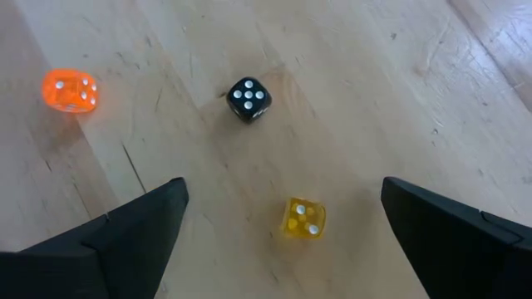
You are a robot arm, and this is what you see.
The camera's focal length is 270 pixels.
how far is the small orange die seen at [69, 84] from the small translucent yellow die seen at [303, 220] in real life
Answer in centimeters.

10.3 centimeters.

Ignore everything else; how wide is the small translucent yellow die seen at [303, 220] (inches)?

0.6 inches.

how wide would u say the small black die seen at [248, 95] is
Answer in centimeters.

1.6 centimeters.

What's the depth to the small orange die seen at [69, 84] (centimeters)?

10.3 centimeters.

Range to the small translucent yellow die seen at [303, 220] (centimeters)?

9.9 centimeters.

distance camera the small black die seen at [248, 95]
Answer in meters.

0.105 meters.

